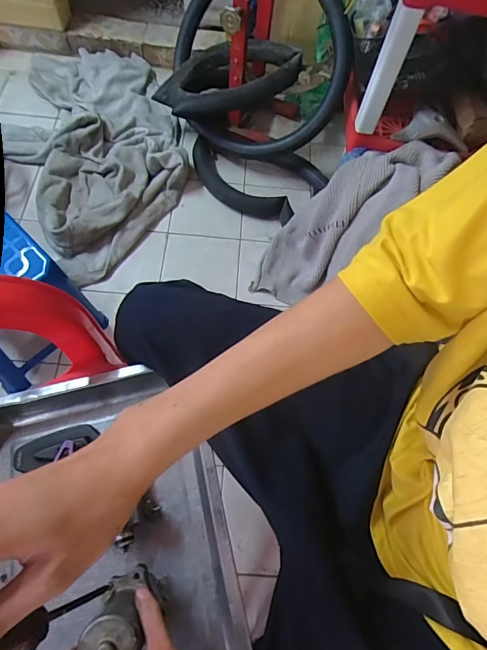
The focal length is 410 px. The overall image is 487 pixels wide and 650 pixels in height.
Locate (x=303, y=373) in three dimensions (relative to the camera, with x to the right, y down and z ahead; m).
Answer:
(0.042, 0.034, 0.289)

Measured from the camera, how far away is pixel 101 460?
23.7 cm

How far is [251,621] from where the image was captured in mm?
774

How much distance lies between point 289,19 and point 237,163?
0.48 metres

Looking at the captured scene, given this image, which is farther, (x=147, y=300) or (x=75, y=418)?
(x=75, y=418)

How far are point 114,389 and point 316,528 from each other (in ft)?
0.94

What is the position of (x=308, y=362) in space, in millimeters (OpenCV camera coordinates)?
(45, 26, 285)

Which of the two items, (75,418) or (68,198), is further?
(68,198)

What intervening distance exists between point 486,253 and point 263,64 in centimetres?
124.9

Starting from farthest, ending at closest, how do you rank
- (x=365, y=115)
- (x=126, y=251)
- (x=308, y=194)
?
(x=308, y=194) → (x=126, y=251) → (x=365, y=115)

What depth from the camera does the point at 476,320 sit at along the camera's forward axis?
27.8 centimetres

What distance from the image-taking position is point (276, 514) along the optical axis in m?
0.43

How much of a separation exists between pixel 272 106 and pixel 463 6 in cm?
69.9

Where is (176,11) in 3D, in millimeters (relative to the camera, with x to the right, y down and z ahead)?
(-256, -1200, 1574)

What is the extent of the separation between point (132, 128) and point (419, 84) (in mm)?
822

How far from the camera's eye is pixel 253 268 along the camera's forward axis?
1146mm

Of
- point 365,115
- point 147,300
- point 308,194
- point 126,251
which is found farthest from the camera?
point 308,194

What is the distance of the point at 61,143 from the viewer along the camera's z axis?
121.4 centimetres

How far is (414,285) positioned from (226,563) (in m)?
0.33

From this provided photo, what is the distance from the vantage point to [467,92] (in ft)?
3.61

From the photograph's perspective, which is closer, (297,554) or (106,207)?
(297,554)

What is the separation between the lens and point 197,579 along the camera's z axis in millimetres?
448

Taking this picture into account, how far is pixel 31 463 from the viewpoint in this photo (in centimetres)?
49.9
